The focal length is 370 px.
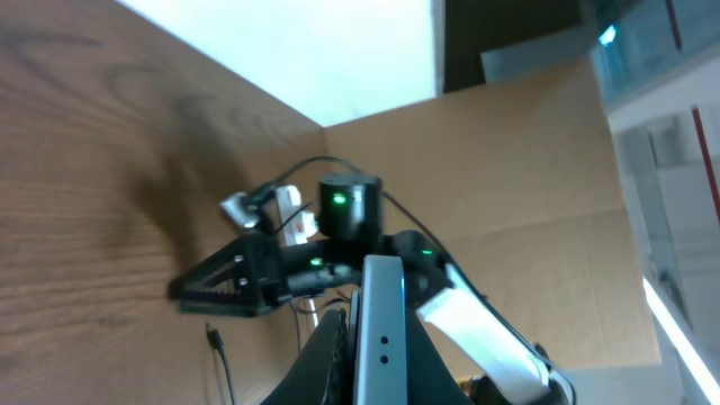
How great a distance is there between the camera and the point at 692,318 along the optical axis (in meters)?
2.907

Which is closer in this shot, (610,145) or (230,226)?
(230,226)

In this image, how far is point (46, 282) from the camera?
28.4 centimetres

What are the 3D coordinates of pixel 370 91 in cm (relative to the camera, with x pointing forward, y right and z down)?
(91.7, 2.0, -27.9)

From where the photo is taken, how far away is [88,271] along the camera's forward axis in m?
0.319

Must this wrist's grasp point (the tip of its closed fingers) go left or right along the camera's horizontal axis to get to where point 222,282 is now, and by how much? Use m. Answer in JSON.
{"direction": "left", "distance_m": 0.131}

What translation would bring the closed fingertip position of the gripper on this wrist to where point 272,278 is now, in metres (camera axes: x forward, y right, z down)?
(0.248, -0.084, 0.037)

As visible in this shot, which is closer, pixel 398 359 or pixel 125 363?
pixel 398 359

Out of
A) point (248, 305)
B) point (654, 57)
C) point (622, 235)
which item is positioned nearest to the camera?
point (248, 305)

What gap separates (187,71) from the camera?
0.521 metres

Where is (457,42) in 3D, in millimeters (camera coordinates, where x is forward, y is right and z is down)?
(955, 248, -422)

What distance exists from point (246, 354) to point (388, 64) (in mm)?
607

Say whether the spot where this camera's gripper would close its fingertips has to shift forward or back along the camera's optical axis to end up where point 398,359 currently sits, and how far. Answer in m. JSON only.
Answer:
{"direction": "back", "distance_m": 0.022}

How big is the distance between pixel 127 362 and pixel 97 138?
21.7 cm

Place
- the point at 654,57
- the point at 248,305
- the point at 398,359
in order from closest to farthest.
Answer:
the point at 398,359, the point at 248,305, the point at 654,57

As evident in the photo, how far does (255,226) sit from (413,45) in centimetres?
49.4

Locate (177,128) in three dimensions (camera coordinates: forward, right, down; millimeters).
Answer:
(477, -243, -97)

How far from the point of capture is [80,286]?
310 millimetres

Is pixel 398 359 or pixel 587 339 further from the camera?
pixel 587 339

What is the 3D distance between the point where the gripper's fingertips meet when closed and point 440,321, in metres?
0.327

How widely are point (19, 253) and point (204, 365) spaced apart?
0.781ft

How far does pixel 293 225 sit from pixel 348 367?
2.117ft

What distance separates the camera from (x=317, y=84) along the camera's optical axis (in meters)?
0.808

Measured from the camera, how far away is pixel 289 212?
0.727 m

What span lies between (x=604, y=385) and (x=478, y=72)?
3368mm

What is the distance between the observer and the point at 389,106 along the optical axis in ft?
3.519

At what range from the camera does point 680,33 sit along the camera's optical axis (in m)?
2.739
